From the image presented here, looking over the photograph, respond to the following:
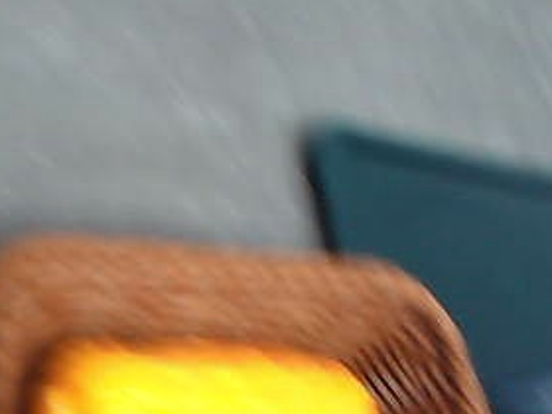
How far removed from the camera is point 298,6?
1.734ft

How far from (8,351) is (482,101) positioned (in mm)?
408

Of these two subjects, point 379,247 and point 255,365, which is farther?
point 379,247

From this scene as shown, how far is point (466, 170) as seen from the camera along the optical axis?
1.731ft

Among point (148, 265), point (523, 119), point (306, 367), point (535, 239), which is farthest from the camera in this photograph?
point (523, 119)

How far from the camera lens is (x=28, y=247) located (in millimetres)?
268

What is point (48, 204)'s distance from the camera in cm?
35.9

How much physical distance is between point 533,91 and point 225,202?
0.296 metres

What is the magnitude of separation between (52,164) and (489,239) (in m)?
0.254

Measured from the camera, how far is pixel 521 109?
0.605 meters

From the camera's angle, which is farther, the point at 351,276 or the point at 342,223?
the point at 342,223

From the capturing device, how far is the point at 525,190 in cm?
55.2

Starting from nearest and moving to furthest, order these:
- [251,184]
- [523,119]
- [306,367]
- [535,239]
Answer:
1. [306,367]
2. [251,184]
3. [535,239]
4. [523,119]

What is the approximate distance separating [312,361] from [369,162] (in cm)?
16.2

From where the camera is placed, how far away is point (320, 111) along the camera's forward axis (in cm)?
48.8

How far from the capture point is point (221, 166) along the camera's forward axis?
0.426 m

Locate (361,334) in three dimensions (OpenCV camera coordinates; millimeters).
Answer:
(34, 50, 356)

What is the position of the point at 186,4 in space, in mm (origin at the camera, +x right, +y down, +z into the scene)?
(-47, -106, 474)

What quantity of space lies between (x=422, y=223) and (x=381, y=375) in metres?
0.141

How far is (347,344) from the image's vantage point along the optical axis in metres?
0.357

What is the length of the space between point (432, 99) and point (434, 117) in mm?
15

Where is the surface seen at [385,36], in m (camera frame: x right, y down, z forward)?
(0.066, -0.104, 0.562)
